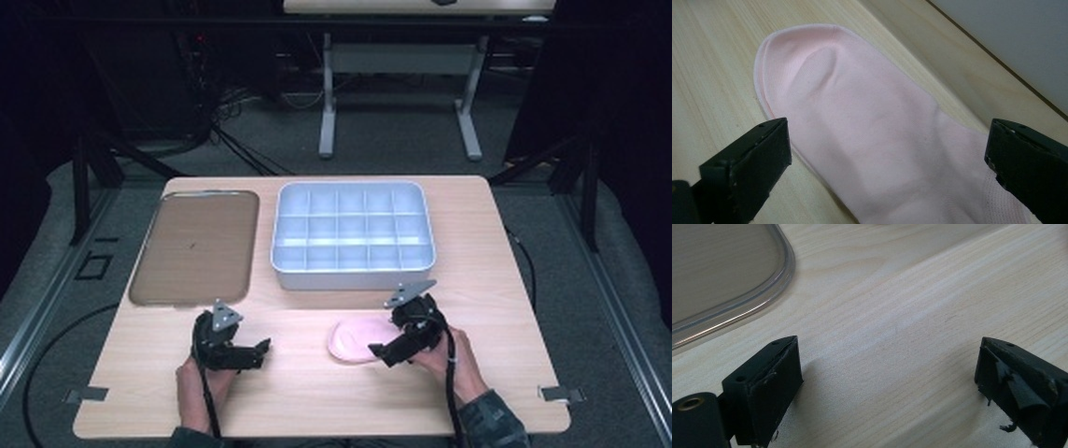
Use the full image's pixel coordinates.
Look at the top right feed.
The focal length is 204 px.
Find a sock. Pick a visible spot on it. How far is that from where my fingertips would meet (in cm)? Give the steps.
Where the fingertips would meet: pixel (885, 123), depth ~ 11.2 cm
Sock: pixel (877, 140), depth ~ 12.8 cm
Ahead = object depth - fingertip depth = 12.8 - 11.2 = 1.6 cm
Right of the fingertips ~ -0.4 cm
Down from the fingertips ~ 1.1 cm
Straight-line distance = sqrt(ahead**2 + right**2 + down**2) = sqrt(1.6**2 + (-0.4)**2 + 1.1**2) = 2.0 cm
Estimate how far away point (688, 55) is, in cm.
15.5
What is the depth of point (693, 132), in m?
0.134
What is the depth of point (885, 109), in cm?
13.5
